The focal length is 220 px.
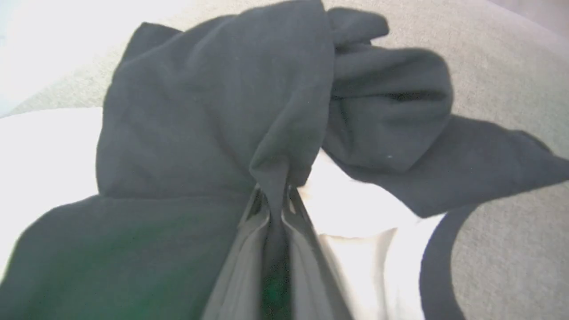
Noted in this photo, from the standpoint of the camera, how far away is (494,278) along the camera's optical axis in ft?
0.32

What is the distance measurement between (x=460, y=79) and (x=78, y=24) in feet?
1.33

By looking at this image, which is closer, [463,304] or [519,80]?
[463,304]

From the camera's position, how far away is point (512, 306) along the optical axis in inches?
3.67

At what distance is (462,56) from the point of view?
0.623ft

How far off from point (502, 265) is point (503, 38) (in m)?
0.25

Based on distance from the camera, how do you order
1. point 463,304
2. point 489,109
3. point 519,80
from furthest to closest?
point 519,80 → point 489,109 → point 463,304

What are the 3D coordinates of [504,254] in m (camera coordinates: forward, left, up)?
(0.105, -0.114, -0.051)

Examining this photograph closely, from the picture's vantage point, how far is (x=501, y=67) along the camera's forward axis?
189 mm

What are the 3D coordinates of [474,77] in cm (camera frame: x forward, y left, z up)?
(17.6, -16.2, 6.6)

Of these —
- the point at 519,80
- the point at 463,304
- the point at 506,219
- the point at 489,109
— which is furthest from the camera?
the point at 519,80

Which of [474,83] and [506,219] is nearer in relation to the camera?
[506,219]

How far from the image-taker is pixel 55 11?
0.22 m

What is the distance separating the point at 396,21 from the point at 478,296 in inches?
9.14

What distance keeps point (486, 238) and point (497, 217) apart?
1.7 centimetres

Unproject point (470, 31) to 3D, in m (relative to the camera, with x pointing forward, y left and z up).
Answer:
(0.216, -0.197, 0.130)

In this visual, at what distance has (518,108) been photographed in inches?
6.40

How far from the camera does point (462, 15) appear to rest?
0.765 ft

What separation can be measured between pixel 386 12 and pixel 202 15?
0.19m

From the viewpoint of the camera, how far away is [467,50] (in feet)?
0.64

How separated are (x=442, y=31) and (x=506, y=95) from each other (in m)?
0.09

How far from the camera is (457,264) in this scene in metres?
0.10
